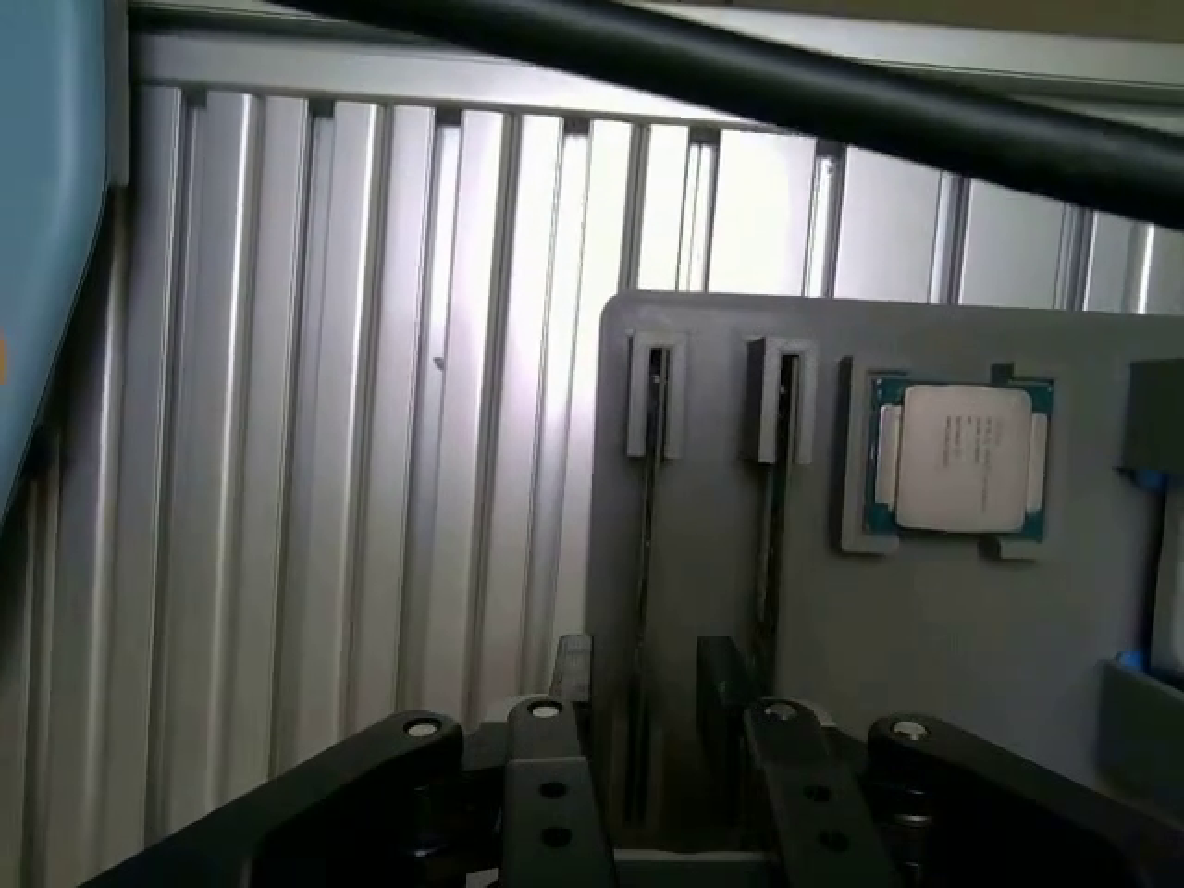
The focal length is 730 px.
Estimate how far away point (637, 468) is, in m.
0.22
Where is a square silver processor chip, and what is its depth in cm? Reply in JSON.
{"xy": [968, 433], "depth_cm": 20.8}
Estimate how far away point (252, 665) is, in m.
0.24
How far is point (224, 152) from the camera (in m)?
0.23
